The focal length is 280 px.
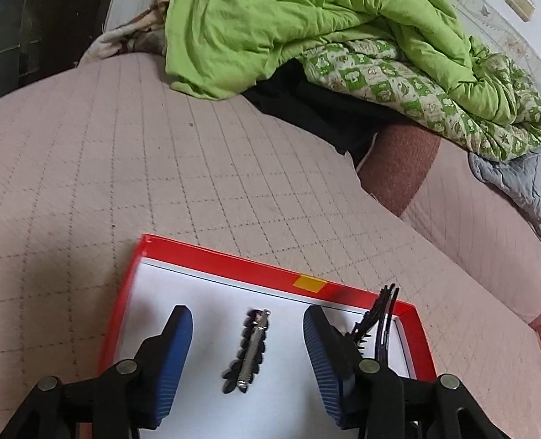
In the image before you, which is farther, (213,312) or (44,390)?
(213,312)

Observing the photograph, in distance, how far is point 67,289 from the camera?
0.466ft

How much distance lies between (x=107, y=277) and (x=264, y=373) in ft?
0.40

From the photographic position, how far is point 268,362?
168 millimetres

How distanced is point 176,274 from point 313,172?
263 millimetres

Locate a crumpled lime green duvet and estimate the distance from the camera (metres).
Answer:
[297,13], 0.368 metres

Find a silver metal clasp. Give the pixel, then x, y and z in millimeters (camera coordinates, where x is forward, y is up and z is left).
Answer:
(249,355), at (161, -85, 12)

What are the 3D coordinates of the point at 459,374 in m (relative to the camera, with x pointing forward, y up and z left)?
(0.258, -0.189, -0.249)

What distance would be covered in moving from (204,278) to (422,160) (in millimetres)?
446

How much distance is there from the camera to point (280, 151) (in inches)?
15.25

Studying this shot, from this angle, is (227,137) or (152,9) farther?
(152,9)

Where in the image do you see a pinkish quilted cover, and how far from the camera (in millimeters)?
(23, 191), 168 millimeters

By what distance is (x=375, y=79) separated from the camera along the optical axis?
41.6cm

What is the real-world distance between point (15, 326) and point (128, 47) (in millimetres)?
581

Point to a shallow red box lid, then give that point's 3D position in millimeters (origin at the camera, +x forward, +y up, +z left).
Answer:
(215, 258), at (185, -26, 37)

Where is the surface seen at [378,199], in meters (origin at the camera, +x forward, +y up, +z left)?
(0.503, 0.039, -0.203)

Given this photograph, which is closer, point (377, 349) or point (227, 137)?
point (377, 349)

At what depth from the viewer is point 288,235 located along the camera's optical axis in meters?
0.28

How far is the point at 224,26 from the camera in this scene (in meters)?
0.36

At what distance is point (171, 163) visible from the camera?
27.6cm

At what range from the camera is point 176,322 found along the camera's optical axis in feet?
0.34
